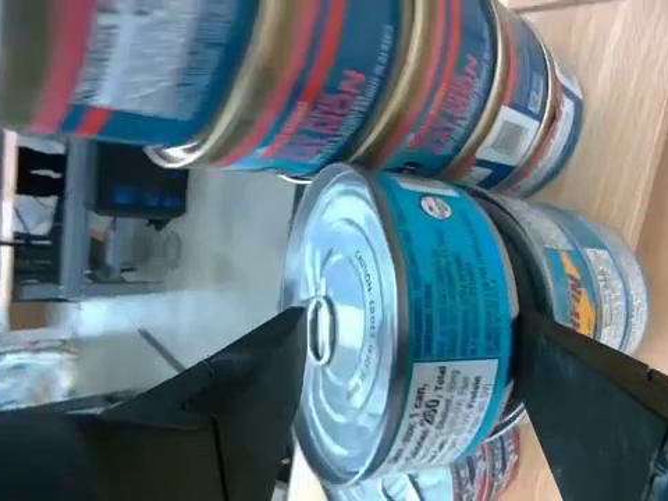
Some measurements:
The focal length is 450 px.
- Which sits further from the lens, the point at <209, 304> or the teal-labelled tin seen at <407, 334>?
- the point at <209, 304>
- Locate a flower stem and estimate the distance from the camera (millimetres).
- flower stem not visible
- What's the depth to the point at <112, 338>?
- 3736 millimeters
